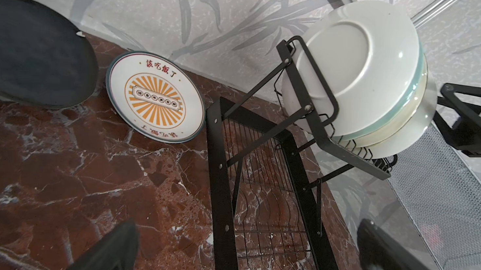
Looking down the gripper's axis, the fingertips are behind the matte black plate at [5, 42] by 25 centimeters.
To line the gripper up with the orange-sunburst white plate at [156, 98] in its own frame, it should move 18 centimeters to the left and 10 centimeters down.
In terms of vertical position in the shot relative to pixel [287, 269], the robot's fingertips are further up.
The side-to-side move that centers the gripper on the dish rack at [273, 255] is 6 centimeters to the right.
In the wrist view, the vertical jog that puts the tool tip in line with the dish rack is 36 centimeters down.
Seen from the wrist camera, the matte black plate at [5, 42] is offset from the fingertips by 32 centimeters to the left.
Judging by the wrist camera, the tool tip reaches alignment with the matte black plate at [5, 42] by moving up.
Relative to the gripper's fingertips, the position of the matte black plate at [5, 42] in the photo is higher.
